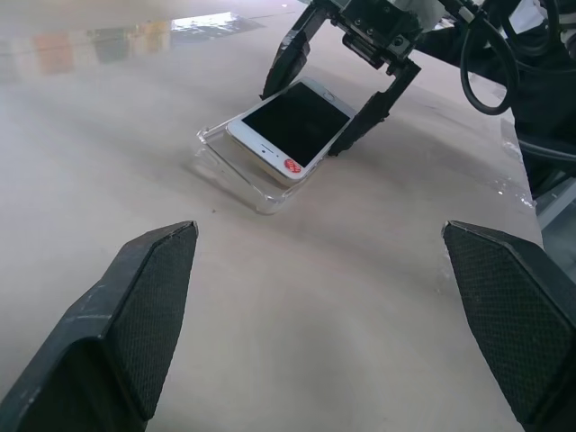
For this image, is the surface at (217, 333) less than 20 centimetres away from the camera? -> Yes.
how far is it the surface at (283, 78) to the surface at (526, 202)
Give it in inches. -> 8.4 inches.
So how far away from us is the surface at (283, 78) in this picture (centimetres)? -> 25.4 centimetres.
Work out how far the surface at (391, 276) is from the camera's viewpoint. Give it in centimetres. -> 17.1 centimetres.
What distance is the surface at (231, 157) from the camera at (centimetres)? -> 20.8 centimetres.
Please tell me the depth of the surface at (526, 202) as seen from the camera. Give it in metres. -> 0.281 metres.
